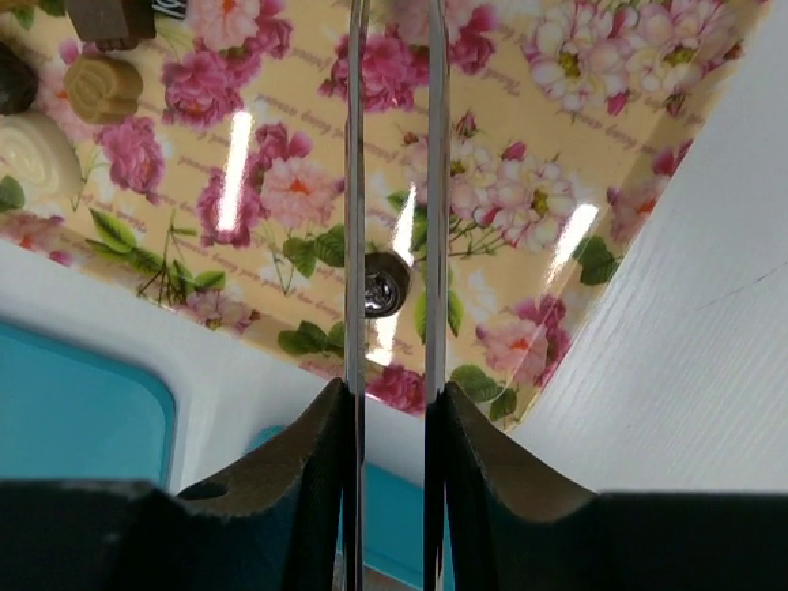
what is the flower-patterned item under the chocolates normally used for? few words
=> carrying or serving food
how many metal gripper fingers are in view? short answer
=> two fingers
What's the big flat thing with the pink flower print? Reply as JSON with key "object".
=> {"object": "tray"}
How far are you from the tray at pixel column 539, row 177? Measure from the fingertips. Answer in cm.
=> 11.3 centimeters
